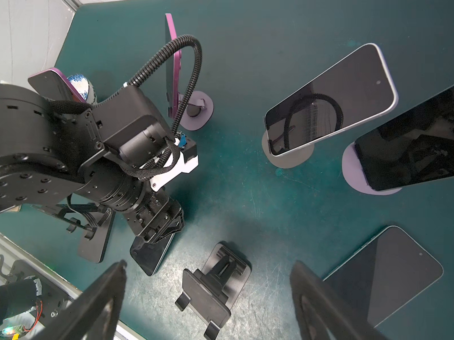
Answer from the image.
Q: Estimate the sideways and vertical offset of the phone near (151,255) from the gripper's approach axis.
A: You'd move 4.2 inches to the left and 9.1 inches down.
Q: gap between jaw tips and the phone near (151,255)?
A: Close to 12.8 inches.
